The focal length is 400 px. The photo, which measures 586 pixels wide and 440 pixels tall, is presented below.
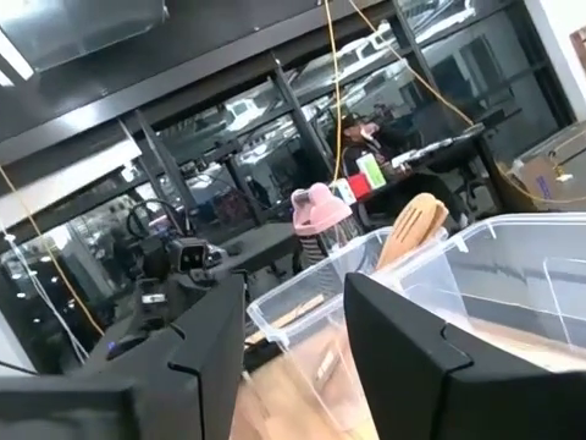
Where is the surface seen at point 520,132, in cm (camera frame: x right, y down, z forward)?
(240.3, -92.6, 439.5)

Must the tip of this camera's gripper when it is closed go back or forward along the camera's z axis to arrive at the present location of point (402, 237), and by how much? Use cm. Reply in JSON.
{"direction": "forward", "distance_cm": 40.0}

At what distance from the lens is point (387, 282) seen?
0.43 metres

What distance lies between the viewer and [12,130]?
3.30m

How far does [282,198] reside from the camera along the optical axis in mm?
4053

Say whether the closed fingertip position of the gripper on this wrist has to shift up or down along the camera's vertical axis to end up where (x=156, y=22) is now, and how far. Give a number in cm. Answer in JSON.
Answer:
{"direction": "up", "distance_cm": 173.8}

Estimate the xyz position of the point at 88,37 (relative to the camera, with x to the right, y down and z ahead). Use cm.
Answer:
(-167.7, -149.7, 310.1)

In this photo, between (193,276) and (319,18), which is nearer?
(193,276)

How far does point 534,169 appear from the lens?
128.14 inches

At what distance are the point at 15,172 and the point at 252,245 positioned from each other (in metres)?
3.17

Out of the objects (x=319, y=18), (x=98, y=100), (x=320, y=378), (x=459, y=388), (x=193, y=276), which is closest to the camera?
(x=459, y=388)

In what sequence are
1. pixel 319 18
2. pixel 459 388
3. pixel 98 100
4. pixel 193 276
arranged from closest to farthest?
pixel 459 388
pixel 193 276
pixel 98 100
pixel 319 18

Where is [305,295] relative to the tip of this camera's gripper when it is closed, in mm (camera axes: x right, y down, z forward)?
(18, 101, 527)

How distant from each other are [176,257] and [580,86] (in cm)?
507.4

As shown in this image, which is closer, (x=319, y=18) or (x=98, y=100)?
(x=98, y=100)

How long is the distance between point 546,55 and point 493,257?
5104 millimetres

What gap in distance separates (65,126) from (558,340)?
3934mm

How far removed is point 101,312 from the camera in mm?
3582

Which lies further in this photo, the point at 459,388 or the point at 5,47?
the point at 5,47

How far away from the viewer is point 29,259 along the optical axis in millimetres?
3423

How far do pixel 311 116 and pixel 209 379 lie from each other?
163.81 inches

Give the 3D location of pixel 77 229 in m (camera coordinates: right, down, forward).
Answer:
(-2.038, 0.087, 3.580)

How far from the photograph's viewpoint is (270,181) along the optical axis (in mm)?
4039

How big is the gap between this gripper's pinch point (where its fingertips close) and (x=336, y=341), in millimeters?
368

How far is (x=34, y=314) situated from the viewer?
3.33 m

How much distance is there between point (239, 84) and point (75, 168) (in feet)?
5.86

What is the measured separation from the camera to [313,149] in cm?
407.8
